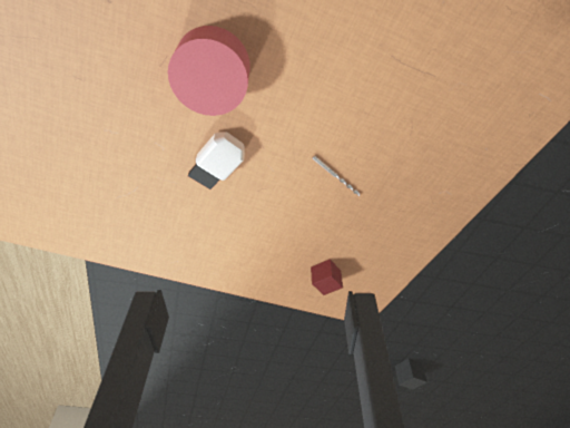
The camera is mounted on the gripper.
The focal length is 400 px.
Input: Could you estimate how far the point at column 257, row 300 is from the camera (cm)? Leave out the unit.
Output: 44.7
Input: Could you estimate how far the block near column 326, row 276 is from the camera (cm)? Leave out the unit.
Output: 38.5
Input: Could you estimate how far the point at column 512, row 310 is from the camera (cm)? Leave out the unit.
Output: 46.3
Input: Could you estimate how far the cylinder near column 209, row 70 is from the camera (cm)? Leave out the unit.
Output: 24.4
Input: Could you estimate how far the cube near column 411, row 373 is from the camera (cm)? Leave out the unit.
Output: 52.4
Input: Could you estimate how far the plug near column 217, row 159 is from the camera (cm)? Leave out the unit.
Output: 29.8
